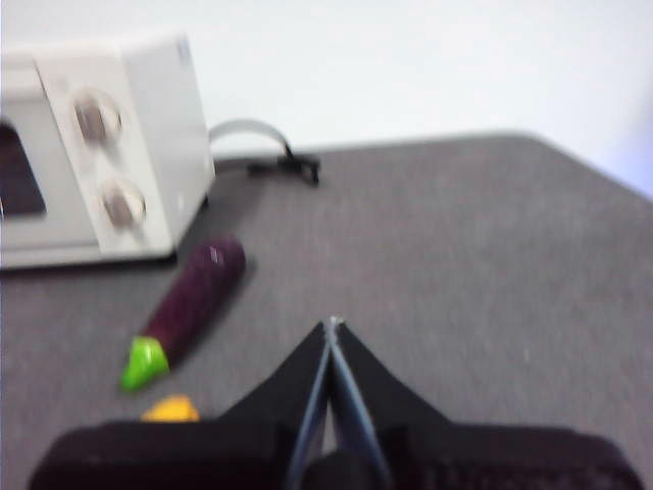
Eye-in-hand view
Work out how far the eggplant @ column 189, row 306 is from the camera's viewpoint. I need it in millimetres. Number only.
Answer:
339
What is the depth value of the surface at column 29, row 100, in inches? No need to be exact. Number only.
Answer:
14
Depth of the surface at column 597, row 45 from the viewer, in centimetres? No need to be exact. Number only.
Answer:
75
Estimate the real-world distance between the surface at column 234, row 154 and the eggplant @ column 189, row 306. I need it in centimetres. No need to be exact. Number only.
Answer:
48
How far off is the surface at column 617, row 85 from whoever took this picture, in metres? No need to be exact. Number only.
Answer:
0.78
